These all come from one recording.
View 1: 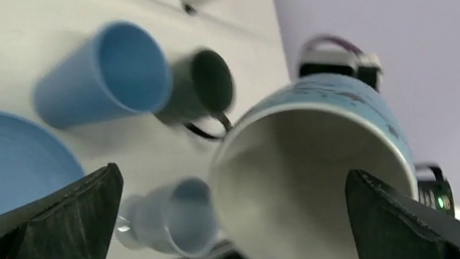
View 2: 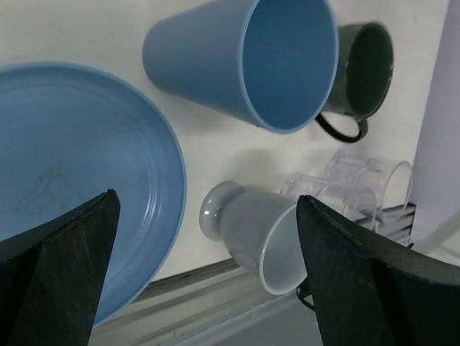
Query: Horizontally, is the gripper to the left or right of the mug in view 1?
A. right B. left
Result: A
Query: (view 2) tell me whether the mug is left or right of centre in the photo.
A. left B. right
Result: B
